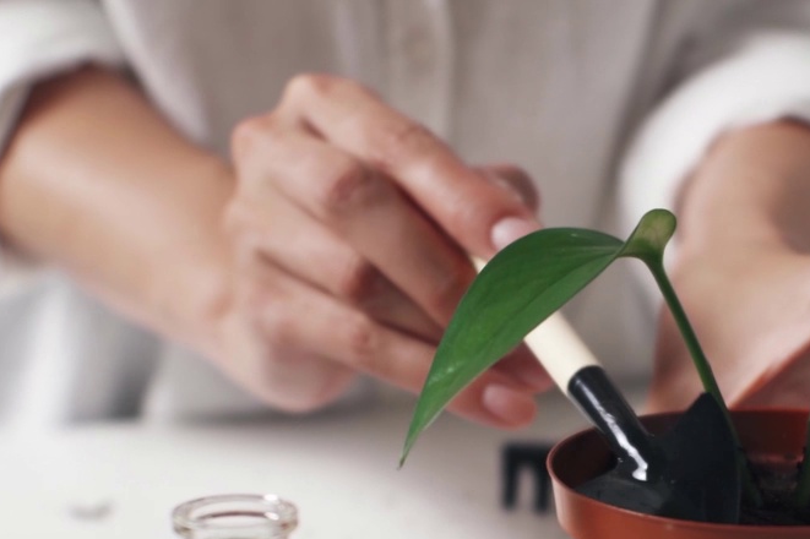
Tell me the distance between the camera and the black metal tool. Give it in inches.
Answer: 25.1in, roughly.
